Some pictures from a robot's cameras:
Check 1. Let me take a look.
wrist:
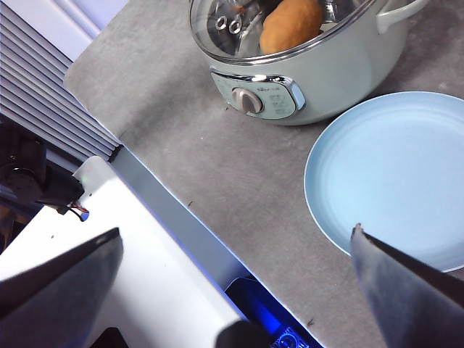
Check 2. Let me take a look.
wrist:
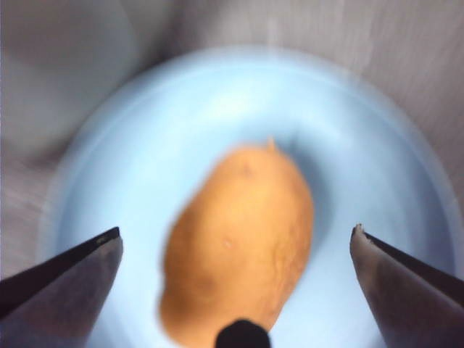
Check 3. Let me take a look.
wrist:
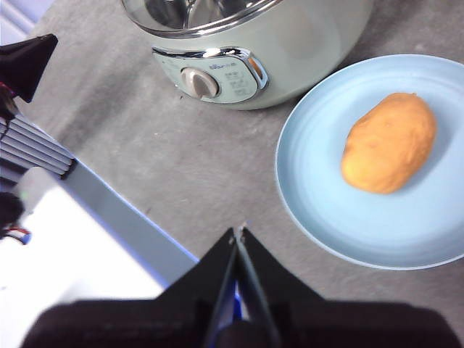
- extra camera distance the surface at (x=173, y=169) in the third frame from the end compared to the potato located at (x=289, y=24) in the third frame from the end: 4.8 inches
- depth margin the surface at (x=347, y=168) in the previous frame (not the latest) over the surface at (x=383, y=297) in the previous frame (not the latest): 3.2 inches
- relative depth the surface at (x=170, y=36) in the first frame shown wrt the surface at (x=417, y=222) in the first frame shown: 12.9 inches
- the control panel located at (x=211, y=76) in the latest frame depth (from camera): 12.0 inches
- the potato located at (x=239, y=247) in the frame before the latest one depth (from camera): 4.9 inches
